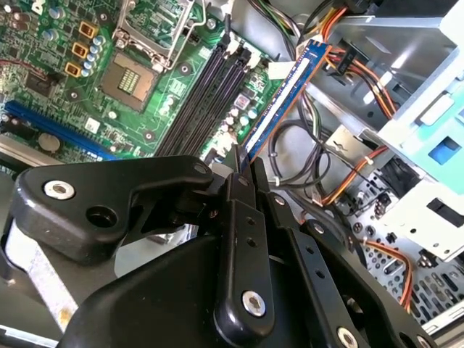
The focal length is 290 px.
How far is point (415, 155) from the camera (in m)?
0.13
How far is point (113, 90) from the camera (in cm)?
26.1
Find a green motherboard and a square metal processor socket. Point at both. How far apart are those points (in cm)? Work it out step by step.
Green motherboard: at (100, 90), depth ≈ 26.2 cm
Square metal processor socket: at (129, 83), depth ≈ 25.9 cm
Gap in the image plane ≈ 2.8 cm
Depth gap = 26.2 - 25.9 = 0.3 cm
Distance = sqrt(gap in the image plane^2 + depth gap^2) = sqrt(2.8^2 + 0.3^2) = 2.8 cm
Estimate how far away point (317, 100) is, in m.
0.25
